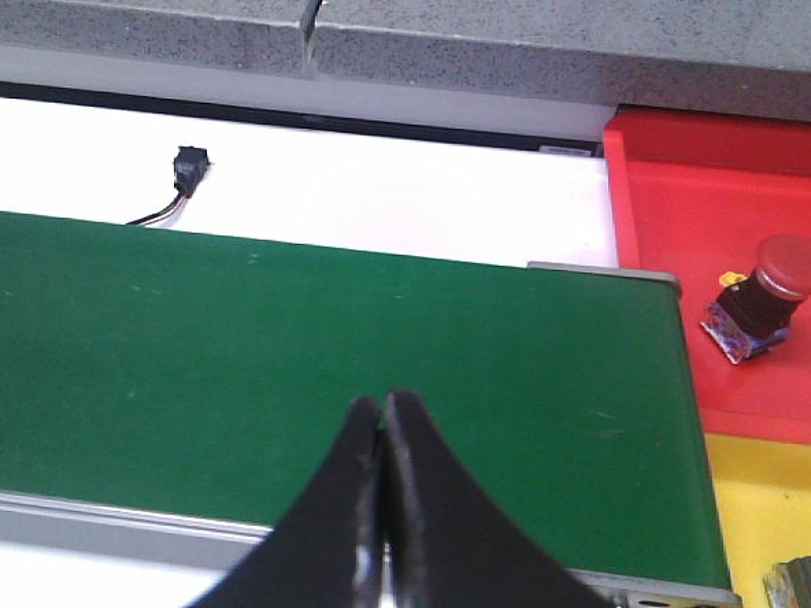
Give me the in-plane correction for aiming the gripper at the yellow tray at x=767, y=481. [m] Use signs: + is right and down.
(0.195, 0.156)
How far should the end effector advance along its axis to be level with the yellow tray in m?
0.191
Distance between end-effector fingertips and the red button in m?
0.316
